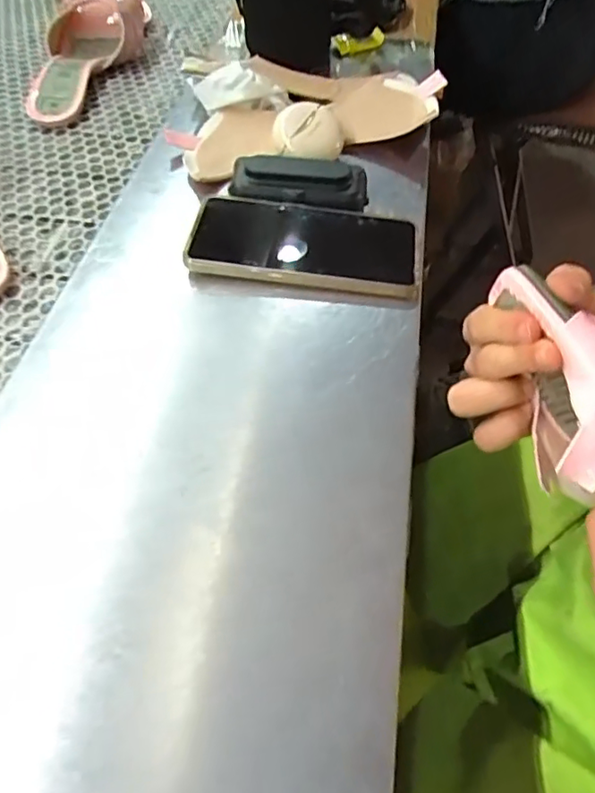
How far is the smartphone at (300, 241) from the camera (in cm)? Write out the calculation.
Opposite edges: (190, 234), (416, 262)
True span across the view ≈ 16.6 cm
Span in pixels = sqrt((416 - 190)^2 + (262 - 234)^2) = 228 px
Focal length ≈ 580 px
Distance = focal length * true span / span in pixels = 580 * 16.6 / 228 = 42.2 cm
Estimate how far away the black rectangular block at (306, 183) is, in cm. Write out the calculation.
Opposite edges: (232, 173), (367, 187)
True span across the view ≈ 10.7 cm
Span in pixels = sqrt((367 - 232)^2 + (187 - 173)^2) = 136 px
Distance = focal length * true span / span in pixels = 580 * 10.7 / 136 = 45.6 cm
